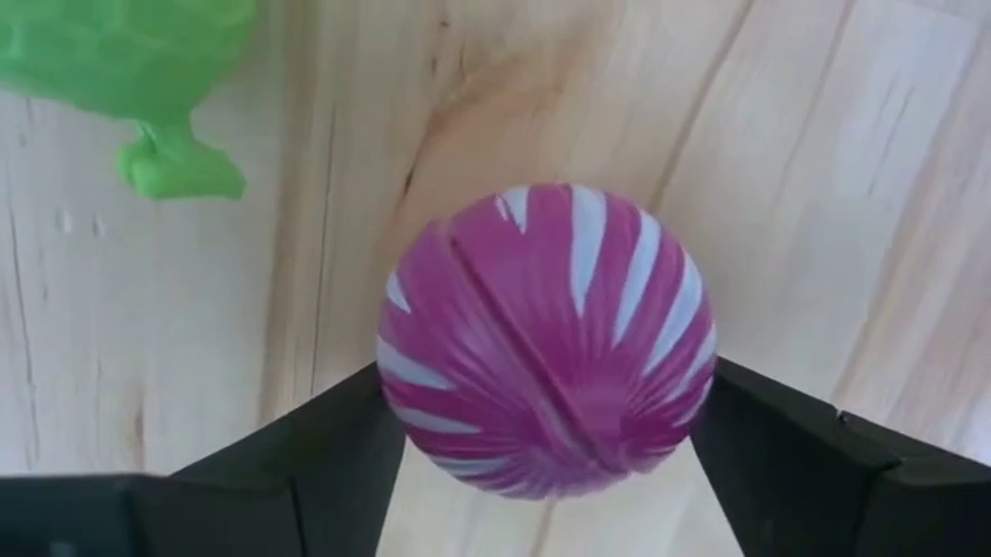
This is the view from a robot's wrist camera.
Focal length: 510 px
* **the green fruit @ (x=129, y=59) in-plane fingertip correction (centimeters):** left by 5.3 / up by 5.9
* **TCP vertical move in camera frame for the purple-and-white striped ball @ (x=548, y=331):** up
* **the purple-and-white striped ball @ (x=548, y=331) depth estimate (centimeters):** 6.9
